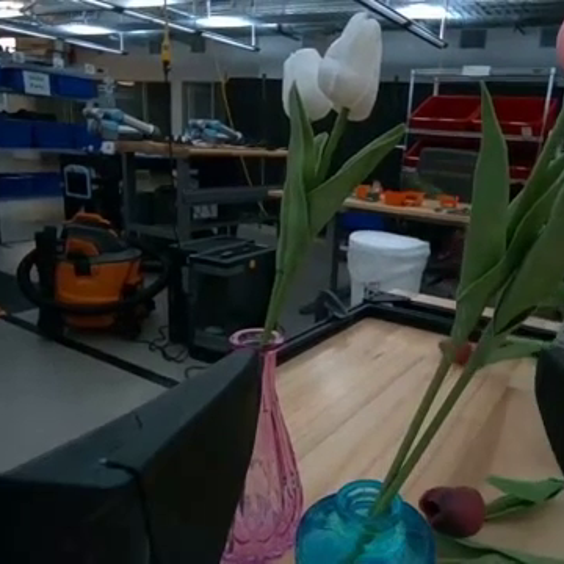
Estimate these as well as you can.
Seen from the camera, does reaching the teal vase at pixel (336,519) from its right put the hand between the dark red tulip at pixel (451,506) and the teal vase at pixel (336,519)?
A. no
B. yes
B. yes
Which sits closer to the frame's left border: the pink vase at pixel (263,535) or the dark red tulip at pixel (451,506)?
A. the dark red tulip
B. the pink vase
B. the pink vase
